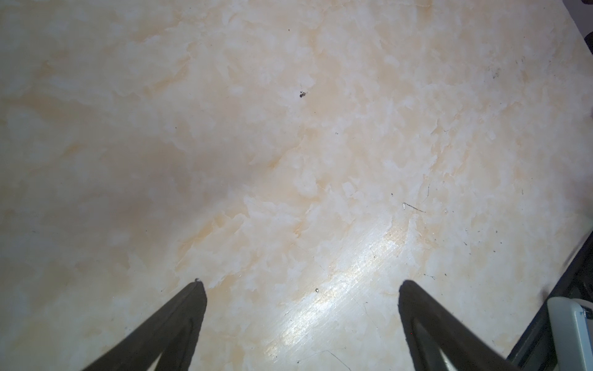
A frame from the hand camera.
how far apart the spot at pixel <518, 94> and the spot at pixel <131, 221>
1) 27 cm 2) 57 cm
2) 57 cm
how far apart the spot at pixel <241, 167> and the spot at pixel <190, 180>
1) 5 cm 2) 2 cm 3) 3 cm 4) 8 cm
1) 5 cm
how far apart the spot at pixel <520, 246> and the spot at pixel <446, 318>
1) 19 cm 2) 36 cm 3) 67 cm 4) 11 cm
2) 36 cm
whats closer to the camera the spot at pixel <446, 318> or the spot at pixel <518, 94>
1) the spot at pixel <518, 94> 2) the spot at pixel <446, 318>
2) the spot at pixel <446, 318>
Camera distance of the spot at pixel <241, 167>?
1) 36 cm 2) 58 cm 3) 95 cm 4) 22 cm
4) 22 cm
Is the spot at pixel <190, 180> nearer to the camera than the spot at pixel <520, 246>, or the other way round?
1) the spot at pixel <190, 180> 2) the spot at pixel <520, 246>
1) the spot at pixel <190, 180>
